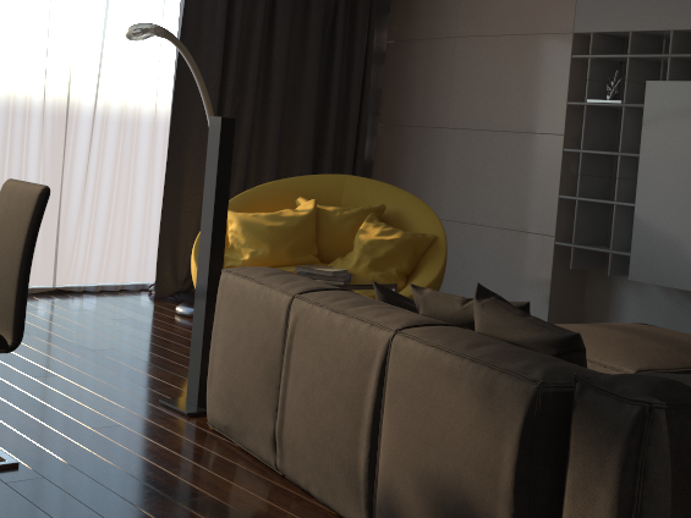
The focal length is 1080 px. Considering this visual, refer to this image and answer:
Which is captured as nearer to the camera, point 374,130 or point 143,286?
point 143,286

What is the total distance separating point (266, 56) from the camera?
322 inches

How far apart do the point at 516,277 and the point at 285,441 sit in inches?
159

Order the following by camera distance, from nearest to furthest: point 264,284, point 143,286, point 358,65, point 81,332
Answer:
point 264,284 < point 81,332 < point 143,286 < point 358,65

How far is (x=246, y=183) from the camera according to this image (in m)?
8.29

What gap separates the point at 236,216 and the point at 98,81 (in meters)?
1.71

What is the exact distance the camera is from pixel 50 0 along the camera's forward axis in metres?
7.21

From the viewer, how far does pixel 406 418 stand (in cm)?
310

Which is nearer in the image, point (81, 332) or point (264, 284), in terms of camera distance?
point (264, 284)

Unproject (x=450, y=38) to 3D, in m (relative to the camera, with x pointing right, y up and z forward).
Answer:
(0.80, 1.68, 8.08)

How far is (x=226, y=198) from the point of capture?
185 inches

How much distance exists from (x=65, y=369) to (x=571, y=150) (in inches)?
141

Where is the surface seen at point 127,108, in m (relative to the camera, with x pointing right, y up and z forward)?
(-1.55, 1.09, 7.80)

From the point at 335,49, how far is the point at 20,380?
4308 mm

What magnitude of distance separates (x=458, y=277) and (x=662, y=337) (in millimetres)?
3194

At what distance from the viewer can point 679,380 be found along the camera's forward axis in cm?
255

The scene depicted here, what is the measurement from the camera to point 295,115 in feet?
27.7

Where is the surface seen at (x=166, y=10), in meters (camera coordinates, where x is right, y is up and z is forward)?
(-1.31, 1.83, 7.91)

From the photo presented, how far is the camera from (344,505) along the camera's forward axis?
11.3 ft

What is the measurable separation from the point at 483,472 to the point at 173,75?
583 centimetres

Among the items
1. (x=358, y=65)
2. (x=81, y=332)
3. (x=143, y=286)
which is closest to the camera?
(x=81, y=332)

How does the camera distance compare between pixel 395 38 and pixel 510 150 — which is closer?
pixel 510 150

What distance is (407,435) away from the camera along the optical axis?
10.1ft
